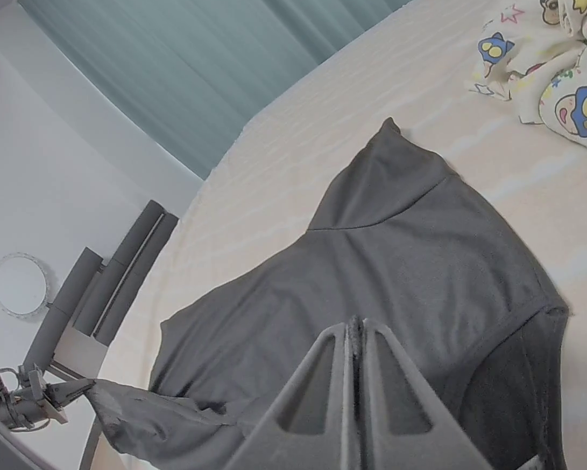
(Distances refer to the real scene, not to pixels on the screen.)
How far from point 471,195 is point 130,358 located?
2.526ft

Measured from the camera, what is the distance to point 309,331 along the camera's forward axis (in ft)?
0.847

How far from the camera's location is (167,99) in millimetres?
1961

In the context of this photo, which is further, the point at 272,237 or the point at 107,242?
the point at 107,242

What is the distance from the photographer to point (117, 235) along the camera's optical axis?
7.205 ft

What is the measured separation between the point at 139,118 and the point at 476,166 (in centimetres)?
267.0

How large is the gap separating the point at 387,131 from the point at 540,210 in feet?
0.620

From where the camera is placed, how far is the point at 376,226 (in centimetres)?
25.8

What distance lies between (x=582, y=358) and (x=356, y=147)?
356 mm

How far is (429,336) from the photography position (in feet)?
0.549

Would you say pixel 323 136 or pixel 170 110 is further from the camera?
pixel 170 110

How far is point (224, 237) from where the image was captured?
0.602m

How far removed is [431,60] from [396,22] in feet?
1.606

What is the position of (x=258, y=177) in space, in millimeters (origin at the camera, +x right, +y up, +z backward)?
(-87, 138, -676)

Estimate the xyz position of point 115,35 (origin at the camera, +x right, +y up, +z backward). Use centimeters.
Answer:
(-136.9, 133.4, -156.4)

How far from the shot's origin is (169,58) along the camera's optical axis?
1.650 meters

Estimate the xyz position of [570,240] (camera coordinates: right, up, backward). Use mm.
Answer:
(165, -12, -119)

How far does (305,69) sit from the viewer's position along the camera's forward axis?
57.62 inches

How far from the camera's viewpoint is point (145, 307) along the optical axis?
77.9 centimetres

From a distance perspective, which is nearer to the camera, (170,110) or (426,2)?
(426,2)

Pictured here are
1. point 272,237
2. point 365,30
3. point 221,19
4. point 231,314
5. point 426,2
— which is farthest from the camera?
point 221,19

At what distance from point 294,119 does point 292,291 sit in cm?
61.2

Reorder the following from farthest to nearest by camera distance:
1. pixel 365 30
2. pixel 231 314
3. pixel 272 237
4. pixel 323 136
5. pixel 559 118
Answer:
pixel 365 30, pixel 323 136, pixel 272 237, pixel 231 314, pixel 559 118
